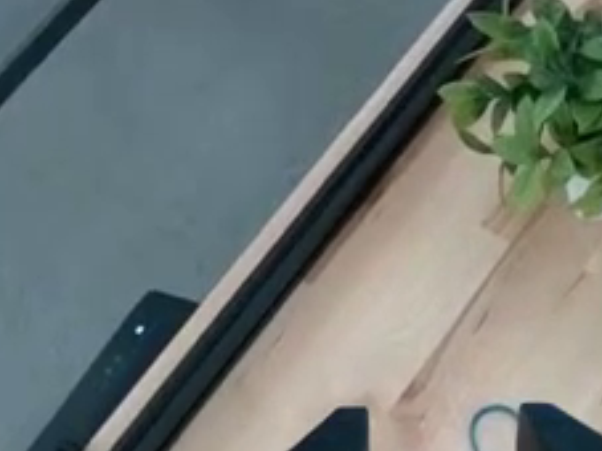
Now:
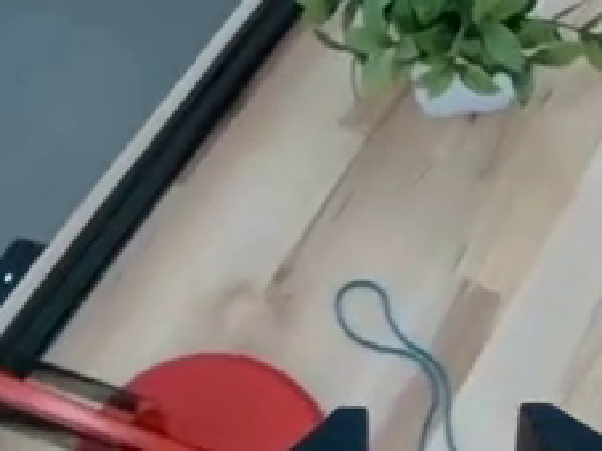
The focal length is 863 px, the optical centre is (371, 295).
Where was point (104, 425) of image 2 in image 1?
out of view
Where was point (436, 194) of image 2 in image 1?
[587, 310]
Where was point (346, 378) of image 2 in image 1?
out of view
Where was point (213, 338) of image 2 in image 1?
out of view
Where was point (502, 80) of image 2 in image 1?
out of view
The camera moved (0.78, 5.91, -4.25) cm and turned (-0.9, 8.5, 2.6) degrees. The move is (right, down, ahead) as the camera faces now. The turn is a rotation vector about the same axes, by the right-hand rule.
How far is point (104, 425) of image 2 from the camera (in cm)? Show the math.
Match in image 1: out of view, so can't triangulate
Depth by eye ≈ 37.7 cm
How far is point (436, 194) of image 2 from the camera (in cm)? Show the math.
Match in image 1: (587, 310)
Lens distortion: small
With the camera's turn undone = (587, 310) rotated by (0.9, -8.5, -2.6) degrees = (455, 290)
Disparity in y = 290 - 194 = 96 px
Pixels from centre = 290 - 295 = -5 px
Depth = (focal length × move down - pixels from centre × move ahead) / disparity = (863 × 5.91 - (-5) × (-4.25)) / 96 = (5100.33 - 21.25) / 96 = 5079.08 / 96 = 52.9 cm
